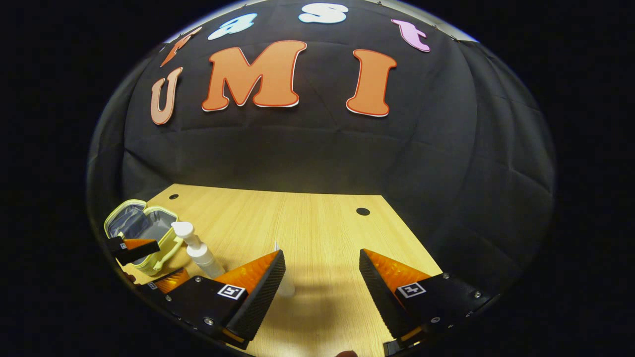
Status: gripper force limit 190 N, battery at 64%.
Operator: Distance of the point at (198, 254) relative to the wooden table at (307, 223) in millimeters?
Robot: 335 mm
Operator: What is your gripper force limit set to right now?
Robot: My gripper force limit is set to 190 N.
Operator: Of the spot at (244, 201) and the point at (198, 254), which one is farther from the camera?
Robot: the spot at (244, 201)
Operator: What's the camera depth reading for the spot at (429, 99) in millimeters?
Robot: 436 mm
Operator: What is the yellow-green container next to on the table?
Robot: It is next to a white bottle.
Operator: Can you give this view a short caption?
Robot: Gripper over a wooden table, colorful letters behind
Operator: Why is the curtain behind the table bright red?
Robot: The curtain behind the table is actually black, not bright red.
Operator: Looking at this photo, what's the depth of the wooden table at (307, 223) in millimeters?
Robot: 474 mm
